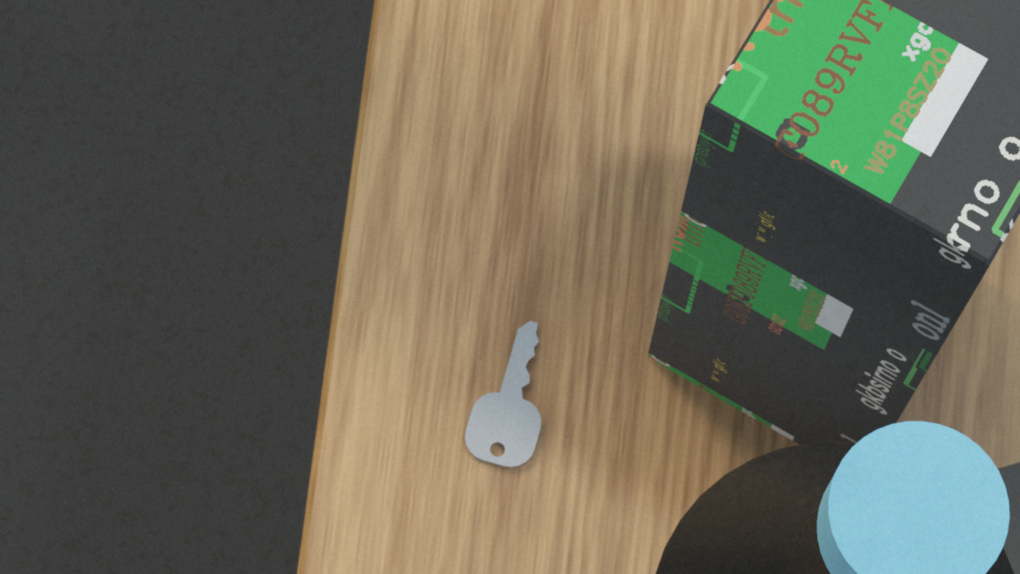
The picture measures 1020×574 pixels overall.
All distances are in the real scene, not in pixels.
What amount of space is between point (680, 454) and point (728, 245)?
130mm

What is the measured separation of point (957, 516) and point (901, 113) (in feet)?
0.461

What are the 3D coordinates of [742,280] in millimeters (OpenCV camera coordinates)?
(55, -2, 711)

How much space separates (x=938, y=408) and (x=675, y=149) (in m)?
0.101

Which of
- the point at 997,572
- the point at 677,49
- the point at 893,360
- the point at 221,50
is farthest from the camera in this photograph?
the point at 221,50

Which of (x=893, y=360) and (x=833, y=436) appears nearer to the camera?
(x=893, y=360)

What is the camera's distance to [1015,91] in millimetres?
622

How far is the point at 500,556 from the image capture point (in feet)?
2.635

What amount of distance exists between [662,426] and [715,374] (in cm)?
2.6

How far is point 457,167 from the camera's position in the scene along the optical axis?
2.732 ft

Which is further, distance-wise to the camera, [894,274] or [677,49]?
[677,49]

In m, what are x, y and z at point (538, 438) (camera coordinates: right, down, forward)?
(0.008, 0.041, 0.812)

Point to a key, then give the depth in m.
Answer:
(508, 411), 0.811 m

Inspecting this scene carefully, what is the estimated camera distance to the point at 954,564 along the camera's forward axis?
0.499 meters

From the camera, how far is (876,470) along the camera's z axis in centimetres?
50.3

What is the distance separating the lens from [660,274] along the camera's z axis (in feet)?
2.707

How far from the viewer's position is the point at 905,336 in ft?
2.238

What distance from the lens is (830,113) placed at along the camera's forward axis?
2.035 ft
